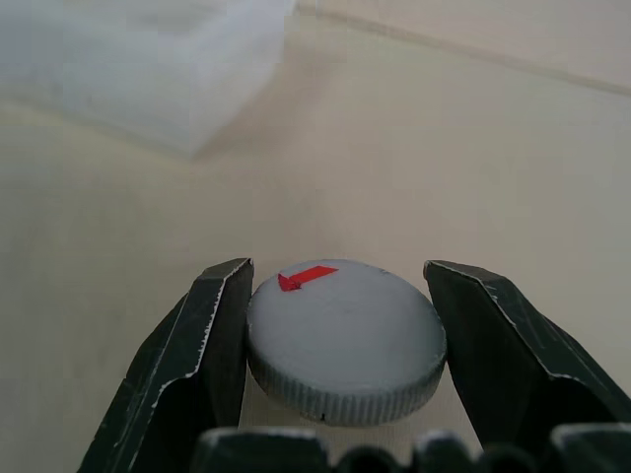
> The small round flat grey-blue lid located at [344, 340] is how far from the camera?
Approx. 3.2 inches
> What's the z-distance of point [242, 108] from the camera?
Approx. 7.3 inches
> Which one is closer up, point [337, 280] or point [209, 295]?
Point [209, 295]
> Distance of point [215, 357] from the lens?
Approx. 2.6 inches
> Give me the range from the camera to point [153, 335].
Approx. 2.6 inches
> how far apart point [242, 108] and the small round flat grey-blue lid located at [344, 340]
Approx. 5.5 inches
